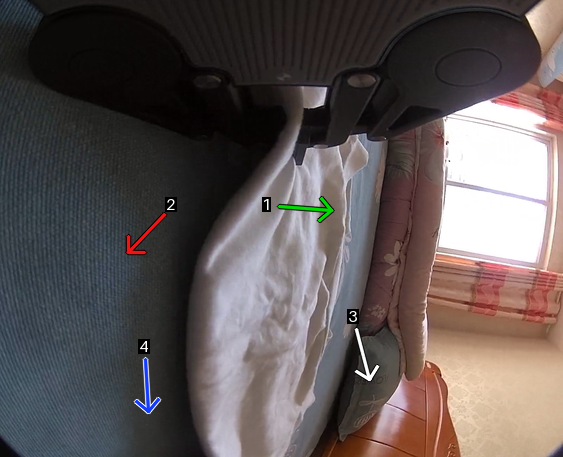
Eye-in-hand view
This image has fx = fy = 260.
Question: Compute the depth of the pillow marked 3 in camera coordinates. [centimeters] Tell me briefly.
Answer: Close to 68.6 centimetres.

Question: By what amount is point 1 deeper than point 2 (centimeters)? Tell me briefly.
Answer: Point 1 is 16.8 centimetres farther back.

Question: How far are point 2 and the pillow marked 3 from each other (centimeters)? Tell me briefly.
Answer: Around 84.7 centimetres.

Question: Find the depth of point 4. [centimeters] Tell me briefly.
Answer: That's 8.3 centimetres.

